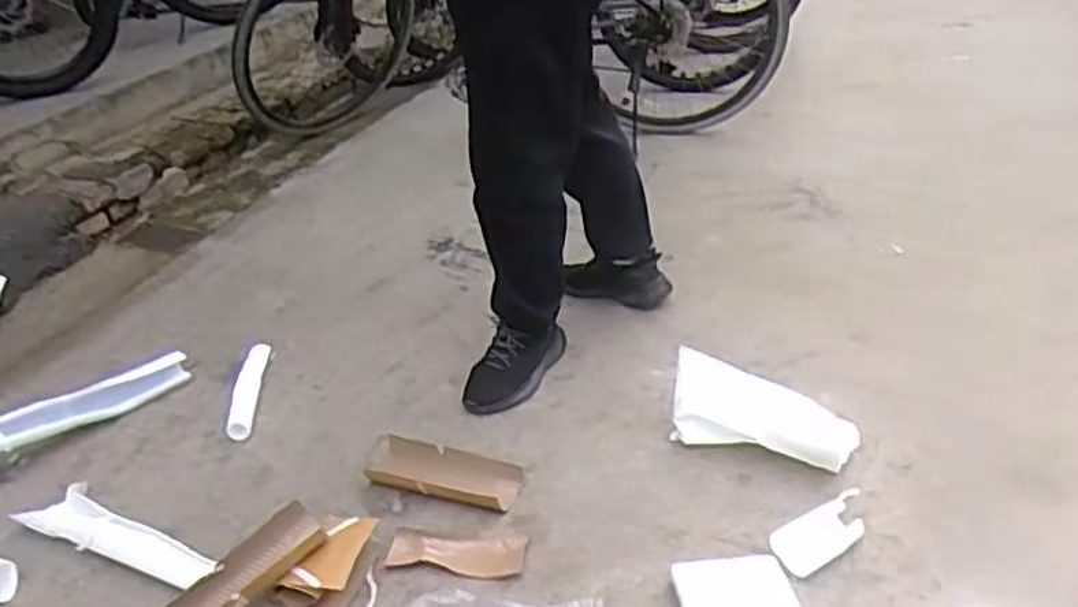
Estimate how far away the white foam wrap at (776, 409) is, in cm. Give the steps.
Edge pixels: (673, 385), (859, 447)
Physical size ≈ 32.5 cm
Size in pixels = √((859 − 673)² + (447 − 385)²) = 196 px
Focal length ≈ 860 px
Distance = focal length × physical size / size in pixels = 860 × 32.5 / 196 = 142.6 cm
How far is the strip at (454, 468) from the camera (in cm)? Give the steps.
Edge pixels: (370, 455), (520, 490)
Physical size ≈ 25.8 cm
Size in pixels = √((520 − 370)² + (490 − 455)²) = 154 px
Distance = focal length × physical size / size in pixels = 860 × 25.8 / 154 = 144.1 cm
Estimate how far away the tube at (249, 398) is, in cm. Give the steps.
Edge pixels: (261, 342), (234, 441)
Physical size ≈ 20.3 cm
Size in pixels = √((261 − 234)² + (441 − 342)²) = 103 px
Distance = focal length × physical size / size in pixels = 860 × 20.3 / 103 = 169.5 cm
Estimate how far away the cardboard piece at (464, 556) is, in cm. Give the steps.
Edge pixels: (387, 552), (525, 557)
Physical size ≈ 21.1 cm
Size in pixels = √((525 − 387)² + (557 − 552)²) = 138 px
Distance = focal length × physical size / size in pixels = 860 × 21.1 / 138 = 131.5 cm
